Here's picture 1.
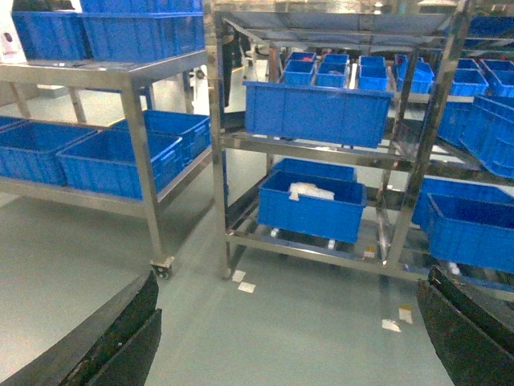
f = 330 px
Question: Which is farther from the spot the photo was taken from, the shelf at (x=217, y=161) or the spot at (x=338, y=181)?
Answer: It would be the spot at (x=338, y=181).

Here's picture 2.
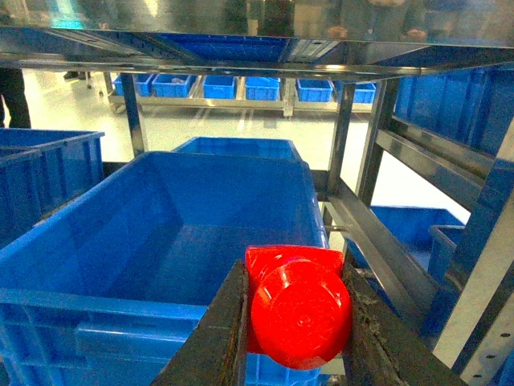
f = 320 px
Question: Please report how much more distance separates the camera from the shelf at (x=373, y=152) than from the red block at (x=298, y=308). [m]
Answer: The shelf at (x=373, y=152) sits 0.91 meters further back.

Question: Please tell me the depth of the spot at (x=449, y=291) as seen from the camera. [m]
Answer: Approximately 0.38 meters.

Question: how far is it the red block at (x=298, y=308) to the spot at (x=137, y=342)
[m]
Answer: Roughly 0.22 meters in a straight line.

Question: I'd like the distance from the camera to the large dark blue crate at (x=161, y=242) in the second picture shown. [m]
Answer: About 0.64 meters from the camera.

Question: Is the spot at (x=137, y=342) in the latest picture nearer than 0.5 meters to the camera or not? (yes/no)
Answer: Yes

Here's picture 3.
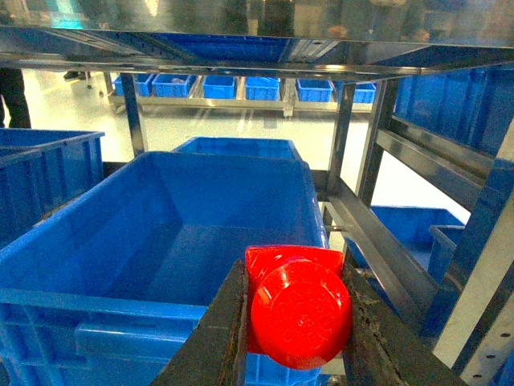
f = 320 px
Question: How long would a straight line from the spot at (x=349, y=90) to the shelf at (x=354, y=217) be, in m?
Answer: They're about 0.38 meters apart.

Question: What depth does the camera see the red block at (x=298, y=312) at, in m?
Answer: 0.08 meters.

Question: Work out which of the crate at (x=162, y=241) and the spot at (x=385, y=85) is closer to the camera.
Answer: Pretty sure it's the crate at (x=162, y=241).

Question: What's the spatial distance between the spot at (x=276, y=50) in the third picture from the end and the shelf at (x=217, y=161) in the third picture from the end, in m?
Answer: Roughly 0.74 meters.

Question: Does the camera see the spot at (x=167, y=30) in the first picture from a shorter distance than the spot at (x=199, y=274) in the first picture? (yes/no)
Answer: Yes

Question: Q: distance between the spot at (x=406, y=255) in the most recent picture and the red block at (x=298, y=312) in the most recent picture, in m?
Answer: Looks like 0.59 meters.

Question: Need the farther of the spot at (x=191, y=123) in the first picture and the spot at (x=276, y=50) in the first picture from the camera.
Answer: The spot at (x=191, y=123) in the first picture is deeper.

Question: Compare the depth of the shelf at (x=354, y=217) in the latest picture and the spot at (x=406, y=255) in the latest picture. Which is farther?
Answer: The farther one is the shelf at (x=354, y=217) in the latest picture.

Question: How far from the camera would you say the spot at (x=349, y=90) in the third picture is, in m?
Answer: 0.96 meters.

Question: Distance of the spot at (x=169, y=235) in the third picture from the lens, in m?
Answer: 0.67 meters.

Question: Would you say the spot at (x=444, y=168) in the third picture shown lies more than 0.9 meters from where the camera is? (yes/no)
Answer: No

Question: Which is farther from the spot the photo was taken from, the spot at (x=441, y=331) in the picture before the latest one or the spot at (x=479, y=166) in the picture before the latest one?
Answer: The spot at (x=479, y=166) in the picture before the latest one lies farther out.

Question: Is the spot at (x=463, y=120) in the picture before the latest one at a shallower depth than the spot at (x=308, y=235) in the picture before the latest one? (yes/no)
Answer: No

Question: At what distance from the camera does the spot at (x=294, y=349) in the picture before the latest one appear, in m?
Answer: 0.07 meters, roughly.

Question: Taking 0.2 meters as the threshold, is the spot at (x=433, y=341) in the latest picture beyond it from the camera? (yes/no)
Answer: Yes

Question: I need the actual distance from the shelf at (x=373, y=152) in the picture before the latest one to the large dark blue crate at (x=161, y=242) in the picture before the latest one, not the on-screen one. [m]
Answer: About 0.69 meters, straight-line.

